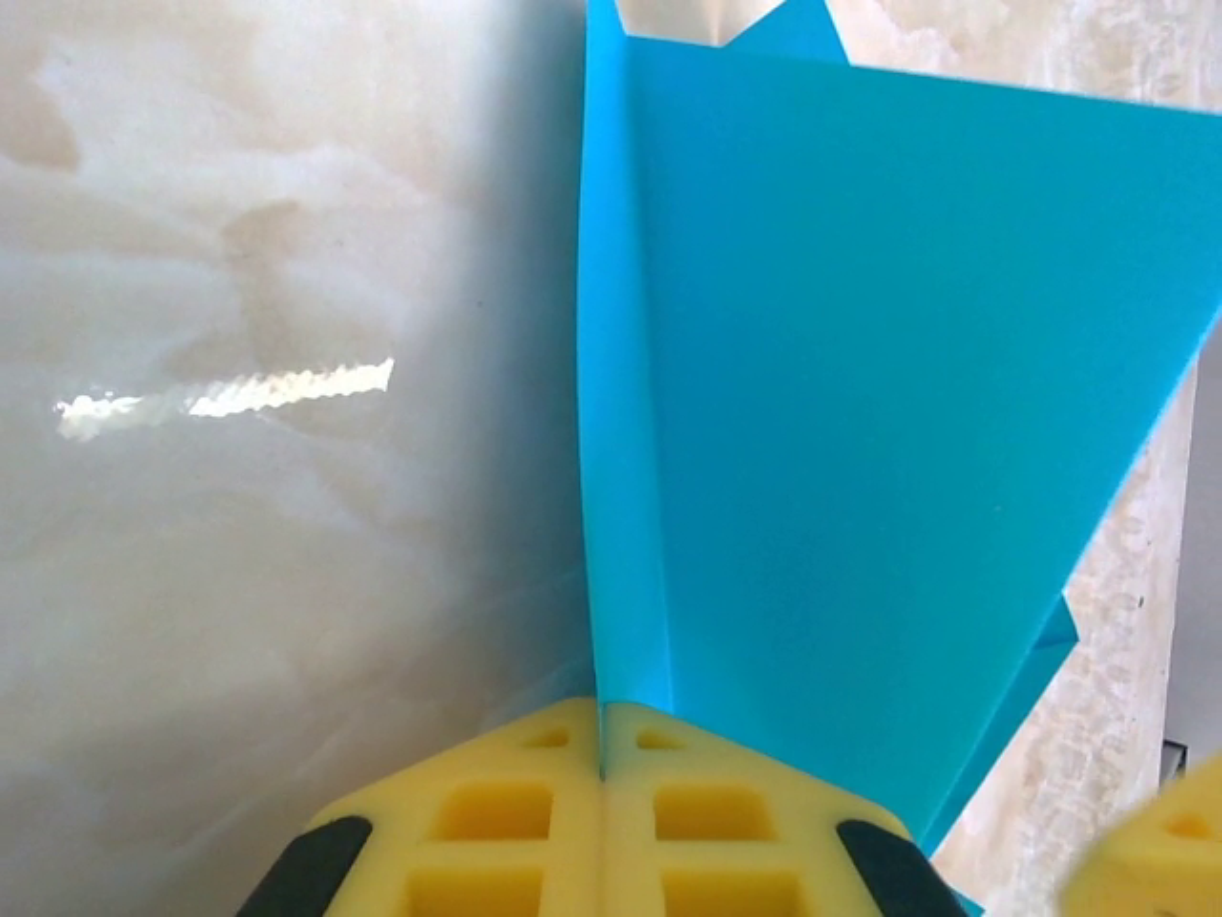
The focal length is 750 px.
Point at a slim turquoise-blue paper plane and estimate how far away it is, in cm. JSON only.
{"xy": [898, 314], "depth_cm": 8.5}
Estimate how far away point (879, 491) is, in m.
0.092
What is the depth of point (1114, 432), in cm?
8.1
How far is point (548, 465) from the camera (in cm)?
9.8
